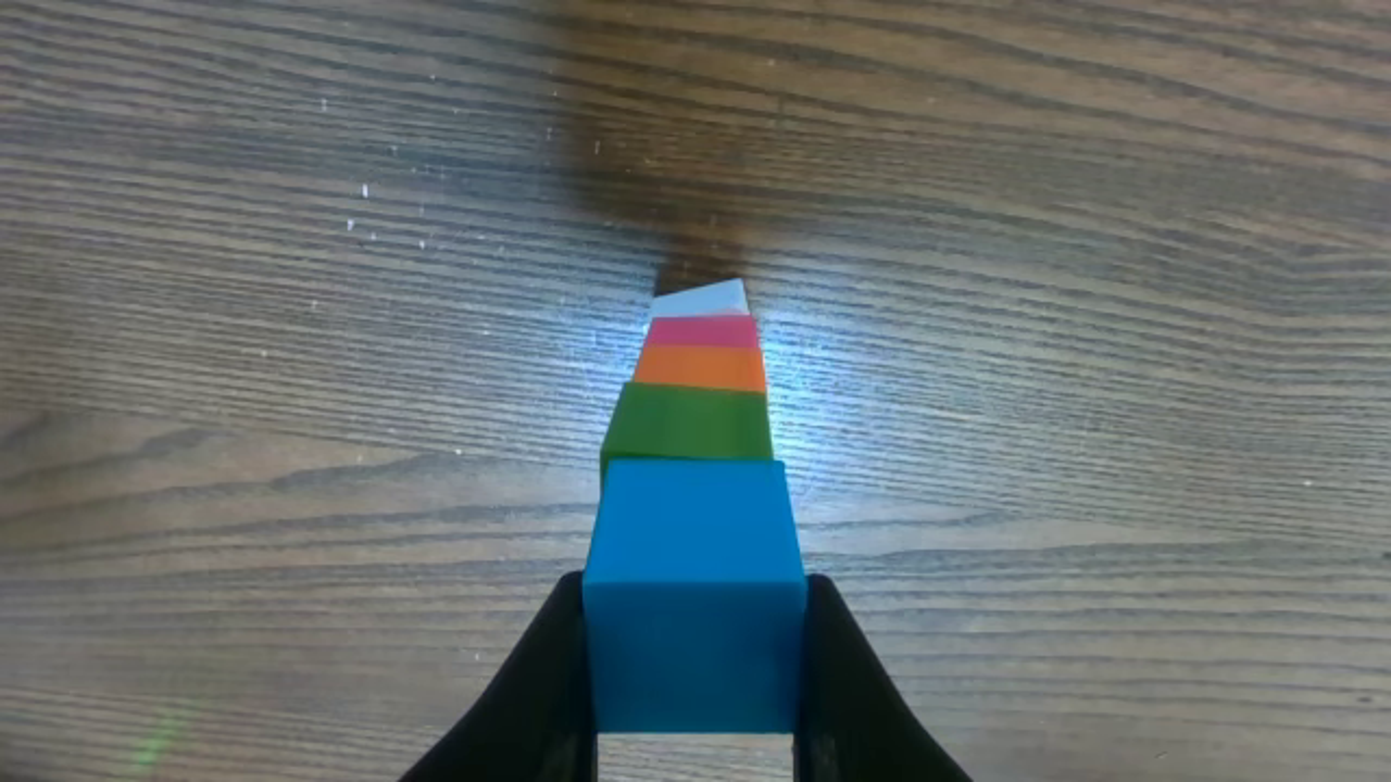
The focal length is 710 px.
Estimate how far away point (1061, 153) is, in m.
0.182
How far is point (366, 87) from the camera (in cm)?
18.3
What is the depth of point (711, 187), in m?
0.188
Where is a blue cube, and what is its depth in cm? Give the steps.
Location: (692, 574)
Opposite edges: (583, 595), (805, 595)
Size in the image = 805 - 583 = 222 px
Physical size ≈ 2.6 cm
Depth = focal length * physical size / size in the image = 710 * 2.6 / 222 = 8.3 cm
